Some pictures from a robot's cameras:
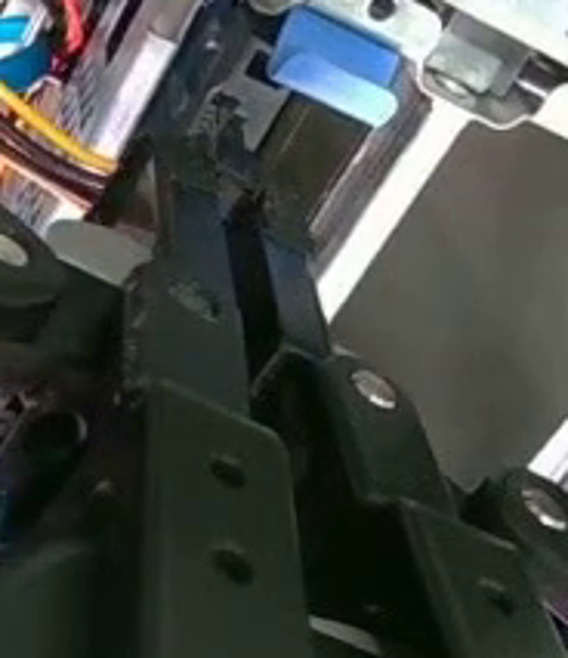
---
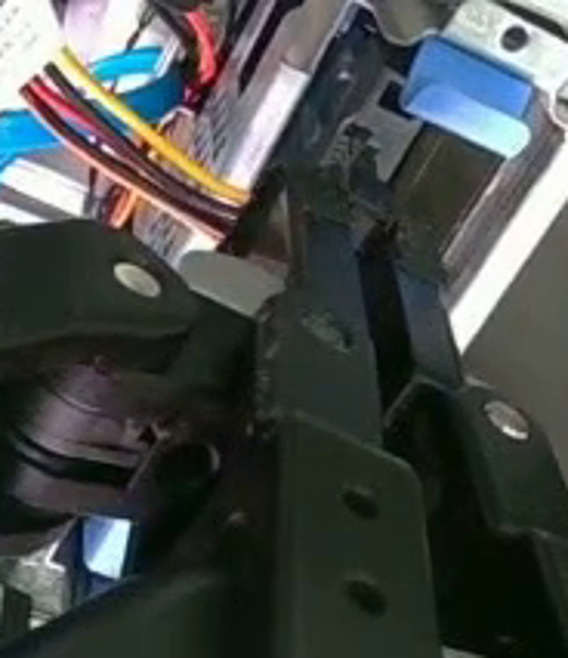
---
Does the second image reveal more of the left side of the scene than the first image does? yes
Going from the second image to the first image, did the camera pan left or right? right
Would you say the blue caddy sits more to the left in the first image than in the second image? yes
